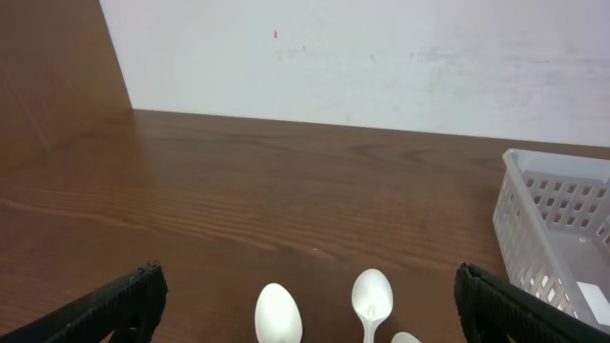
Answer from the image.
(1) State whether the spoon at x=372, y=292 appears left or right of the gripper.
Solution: Horizontally, the spoon at x=372, y=292 is offset from the gripper to the right.
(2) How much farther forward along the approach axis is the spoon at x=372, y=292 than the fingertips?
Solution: The along-axis distance from the fingertips to the spoon at x=372, y=292 works out to 13.5 centimetres.
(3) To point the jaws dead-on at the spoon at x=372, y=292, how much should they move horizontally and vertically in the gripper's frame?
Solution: The in-plane displacement from the gripper axis to the spoon at x=372, y=292 amounts to 6.0 centimetres to the right and 15.1 centimetres down.
